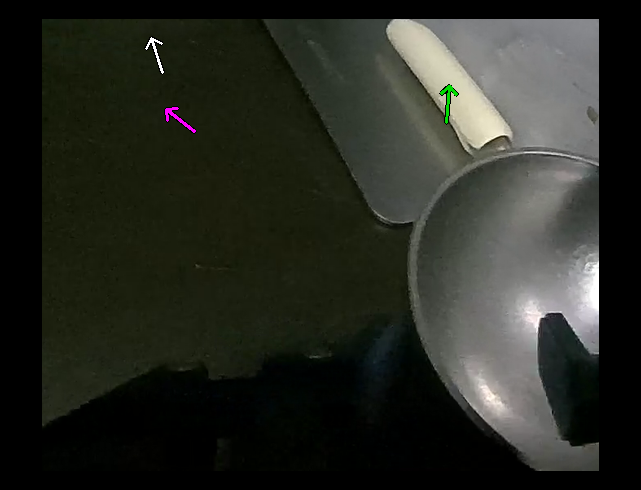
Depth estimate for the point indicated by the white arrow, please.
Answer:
About 10.9 inches from the camera.
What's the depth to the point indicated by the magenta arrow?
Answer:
That's 9.9 inches.
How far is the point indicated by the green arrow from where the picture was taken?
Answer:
Roughly 10.5 inches from the viewpoint.
